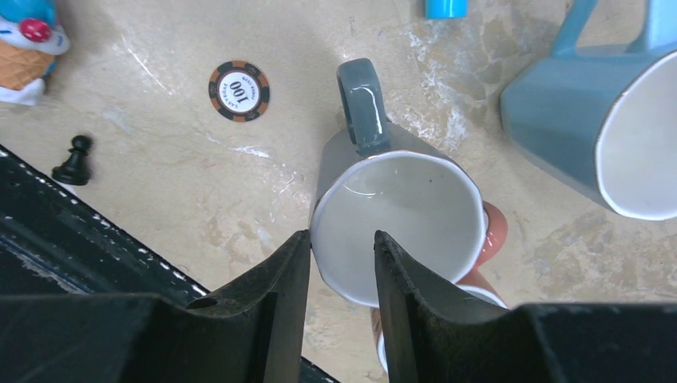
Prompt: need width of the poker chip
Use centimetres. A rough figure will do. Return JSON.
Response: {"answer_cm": 4}

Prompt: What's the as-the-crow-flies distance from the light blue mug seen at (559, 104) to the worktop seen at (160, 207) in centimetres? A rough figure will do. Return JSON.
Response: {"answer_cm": 27}

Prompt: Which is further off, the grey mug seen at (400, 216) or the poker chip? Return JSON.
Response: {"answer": "poker chip"}

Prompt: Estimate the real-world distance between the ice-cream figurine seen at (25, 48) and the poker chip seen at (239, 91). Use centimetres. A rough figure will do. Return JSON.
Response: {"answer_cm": 11}

